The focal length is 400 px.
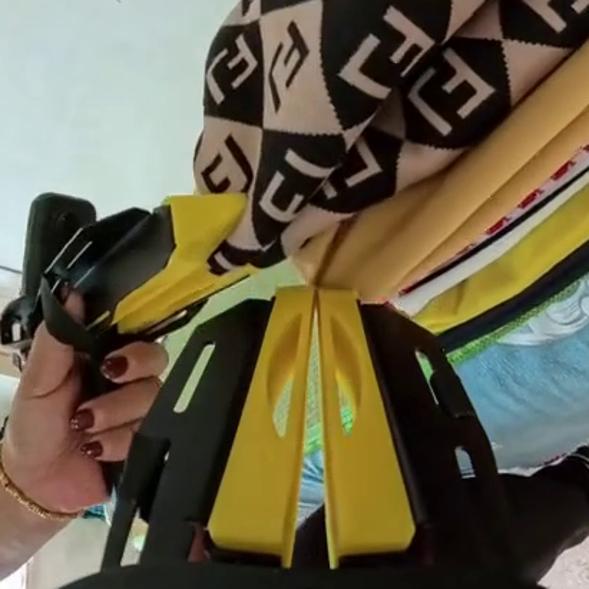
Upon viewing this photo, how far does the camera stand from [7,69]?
1.005m

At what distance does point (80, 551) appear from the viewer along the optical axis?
9.032 ft

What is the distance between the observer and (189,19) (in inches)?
40.40

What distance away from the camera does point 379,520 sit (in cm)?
6.2

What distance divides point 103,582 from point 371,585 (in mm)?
38

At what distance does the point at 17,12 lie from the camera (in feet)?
2.891

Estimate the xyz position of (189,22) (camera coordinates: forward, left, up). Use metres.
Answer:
(1.031, 0.318, 0.805)

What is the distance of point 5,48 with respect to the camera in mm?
950

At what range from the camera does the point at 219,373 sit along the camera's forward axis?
8.9 centimetres

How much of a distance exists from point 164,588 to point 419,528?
0.042 meters

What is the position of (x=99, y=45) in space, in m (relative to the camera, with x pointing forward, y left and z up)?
(1.029, 0.602, 0.758)

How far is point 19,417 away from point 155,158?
52.94 inches

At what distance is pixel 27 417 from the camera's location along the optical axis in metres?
0.178

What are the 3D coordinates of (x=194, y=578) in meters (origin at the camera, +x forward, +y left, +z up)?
(0.047, 0.014, -0.039)

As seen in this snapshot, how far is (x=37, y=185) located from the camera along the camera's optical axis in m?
1.342
